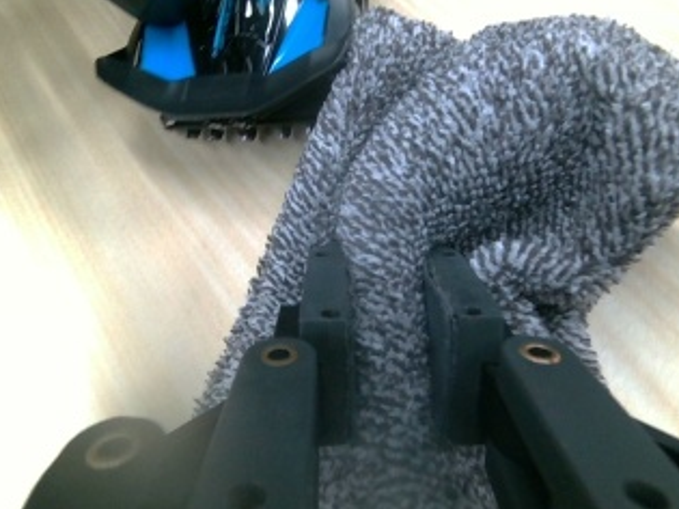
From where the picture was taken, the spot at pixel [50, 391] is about 5.1 inches away.
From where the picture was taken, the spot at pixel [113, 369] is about 5.0 inches away.
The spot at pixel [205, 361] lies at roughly 4.9 inches from the camera.
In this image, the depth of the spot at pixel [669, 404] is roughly 4.2 inches.
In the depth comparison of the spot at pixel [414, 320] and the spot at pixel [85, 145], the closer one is the spot at pixel [414, 320].
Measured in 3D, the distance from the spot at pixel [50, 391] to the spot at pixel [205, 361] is 1.8 inches.
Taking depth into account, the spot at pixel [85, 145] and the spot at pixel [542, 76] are 5.6 inches apart.
